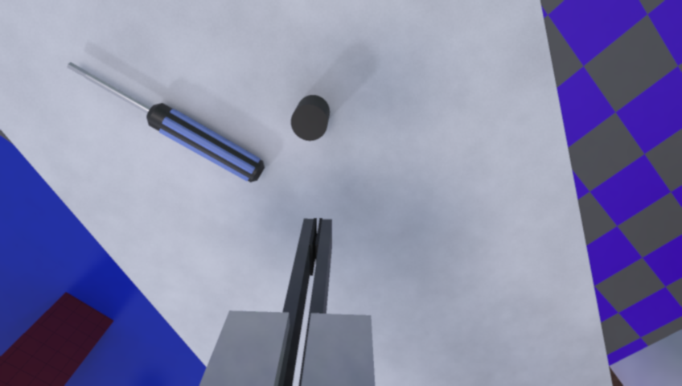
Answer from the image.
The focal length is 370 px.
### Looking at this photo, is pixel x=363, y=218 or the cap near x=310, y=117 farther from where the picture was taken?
Pixel x=363, y=218.

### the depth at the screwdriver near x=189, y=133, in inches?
8 inches.

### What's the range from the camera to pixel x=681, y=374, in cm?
34 centimeters.

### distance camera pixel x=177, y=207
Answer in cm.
25 centimeters.

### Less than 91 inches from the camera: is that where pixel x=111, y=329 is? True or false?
True.

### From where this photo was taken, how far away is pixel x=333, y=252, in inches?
10 inches.

